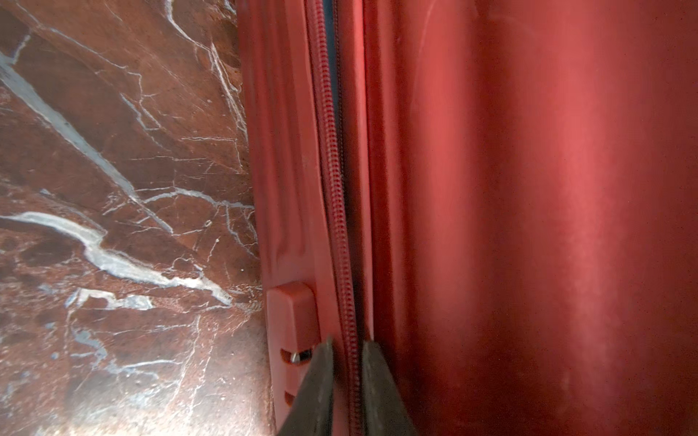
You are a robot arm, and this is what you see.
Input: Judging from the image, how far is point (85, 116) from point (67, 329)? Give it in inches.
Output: 4.3 in.
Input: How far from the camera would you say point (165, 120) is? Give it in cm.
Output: 16.2 cm.
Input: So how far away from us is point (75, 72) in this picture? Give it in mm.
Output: 139 mm.
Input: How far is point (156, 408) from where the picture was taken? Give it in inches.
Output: 5.8 in.
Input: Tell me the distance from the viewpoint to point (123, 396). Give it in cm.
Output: 14.0 cm.
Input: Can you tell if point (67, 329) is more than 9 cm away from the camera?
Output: Yes.
